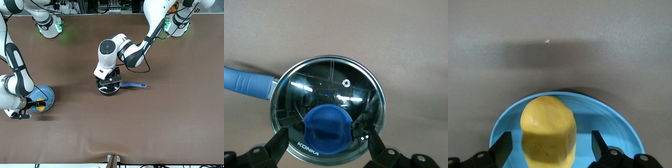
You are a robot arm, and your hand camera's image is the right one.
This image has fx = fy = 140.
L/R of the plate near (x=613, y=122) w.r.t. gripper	Right
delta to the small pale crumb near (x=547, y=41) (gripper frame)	Left: 5 mm, then up: 110 mm, then forward: 8 mm
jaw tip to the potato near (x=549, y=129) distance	42 mm
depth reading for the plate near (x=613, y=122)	161 mm
